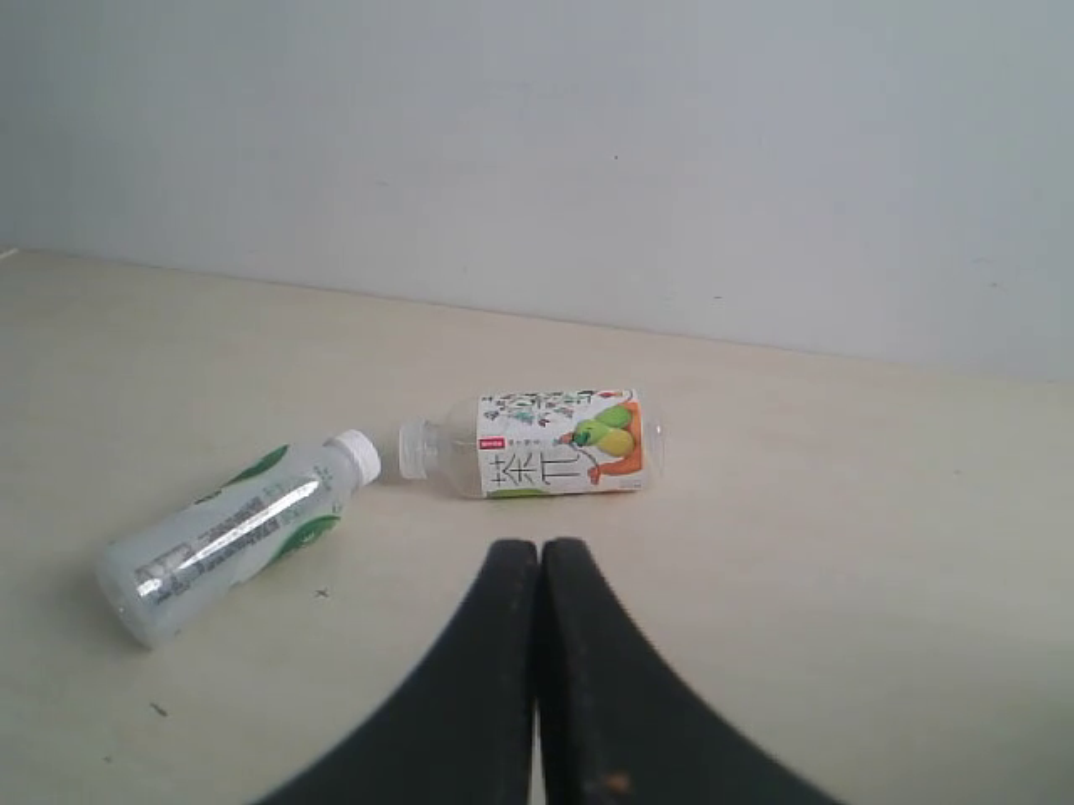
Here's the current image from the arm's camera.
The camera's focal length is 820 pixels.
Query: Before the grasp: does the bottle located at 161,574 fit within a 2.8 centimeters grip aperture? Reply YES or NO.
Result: NO.
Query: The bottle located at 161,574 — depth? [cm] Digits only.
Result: 45.6
